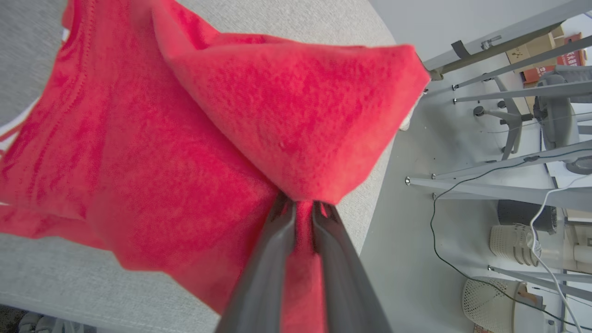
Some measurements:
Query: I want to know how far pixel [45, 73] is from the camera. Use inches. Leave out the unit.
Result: 5.2
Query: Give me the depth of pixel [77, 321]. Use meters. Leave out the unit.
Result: 0.147
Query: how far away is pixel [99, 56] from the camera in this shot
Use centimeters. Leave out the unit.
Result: 13.2
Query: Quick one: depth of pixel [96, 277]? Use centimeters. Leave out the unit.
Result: 15.2
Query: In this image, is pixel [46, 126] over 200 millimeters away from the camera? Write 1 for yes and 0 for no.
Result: 0
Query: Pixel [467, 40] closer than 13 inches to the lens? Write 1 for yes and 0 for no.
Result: 0
